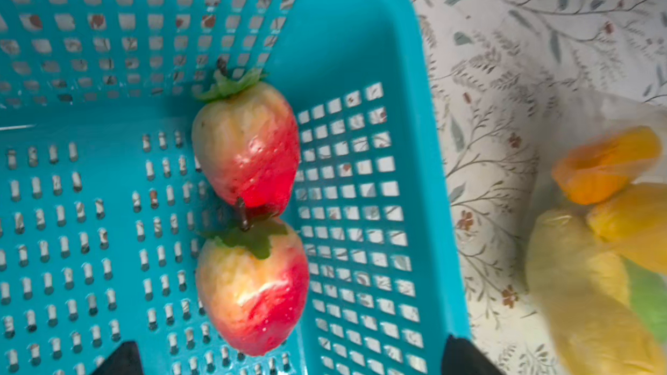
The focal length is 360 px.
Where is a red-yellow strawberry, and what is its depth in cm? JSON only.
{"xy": [251, 271], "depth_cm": 17.4}
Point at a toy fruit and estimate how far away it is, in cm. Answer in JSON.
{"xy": [595, 170], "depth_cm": 25.8}
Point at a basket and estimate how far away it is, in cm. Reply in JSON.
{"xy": [4, 38], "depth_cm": 13.0}
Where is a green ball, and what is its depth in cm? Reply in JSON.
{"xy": [653, 300], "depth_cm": 23.7}
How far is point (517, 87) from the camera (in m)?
0.34
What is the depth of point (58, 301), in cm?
18.3
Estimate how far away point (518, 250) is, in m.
0.32
